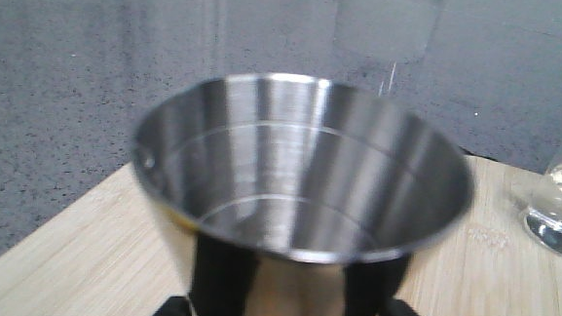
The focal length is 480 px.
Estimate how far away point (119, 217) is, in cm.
22.1
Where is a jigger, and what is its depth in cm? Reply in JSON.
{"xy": [305, 184], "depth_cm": 9.5}
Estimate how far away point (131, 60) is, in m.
0.411
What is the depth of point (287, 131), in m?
0.083
